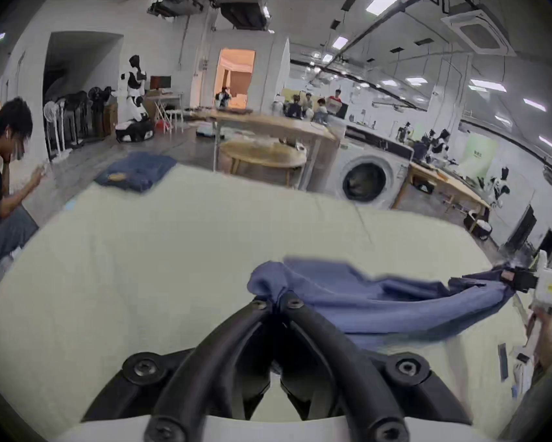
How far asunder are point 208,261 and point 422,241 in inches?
30.46

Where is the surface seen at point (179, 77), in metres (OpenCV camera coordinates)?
(-2.784, -4.084, 3.758)

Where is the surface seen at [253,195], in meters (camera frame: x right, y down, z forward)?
(-0.075, -0.083, 0.609)

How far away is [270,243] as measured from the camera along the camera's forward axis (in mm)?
445

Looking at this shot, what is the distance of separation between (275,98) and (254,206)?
585.2 centimetres

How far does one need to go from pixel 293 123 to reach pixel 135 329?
133.8 centimetres

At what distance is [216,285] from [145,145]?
3.11m

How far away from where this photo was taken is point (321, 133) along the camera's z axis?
42.51 inches

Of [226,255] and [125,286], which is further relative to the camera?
[226,255]

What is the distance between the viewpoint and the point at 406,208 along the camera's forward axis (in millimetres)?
2427

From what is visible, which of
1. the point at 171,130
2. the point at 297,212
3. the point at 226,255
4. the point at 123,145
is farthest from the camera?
the point at 171,130

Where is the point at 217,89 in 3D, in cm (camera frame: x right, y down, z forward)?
(-187.2, -422.1, 475.1)

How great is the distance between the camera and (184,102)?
13.755ft

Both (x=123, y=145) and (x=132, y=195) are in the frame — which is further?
(x=123, y=145)

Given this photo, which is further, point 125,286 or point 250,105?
point 250,105

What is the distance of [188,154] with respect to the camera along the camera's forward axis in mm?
2265

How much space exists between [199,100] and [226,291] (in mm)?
6263

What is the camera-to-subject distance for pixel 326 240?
0.50m

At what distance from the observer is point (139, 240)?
34.0 centimetres

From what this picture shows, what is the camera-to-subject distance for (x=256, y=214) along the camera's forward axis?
52.8cm

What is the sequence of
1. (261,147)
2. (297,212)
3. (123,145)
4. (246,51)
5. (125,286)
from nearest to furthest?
(125,286) < (297,212) < (261,147) < (123,145) < (246,51)

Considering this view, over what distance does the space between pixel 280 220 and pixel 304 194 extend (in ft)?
0.73

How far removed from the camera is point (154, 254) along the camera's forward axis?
0.33 metres
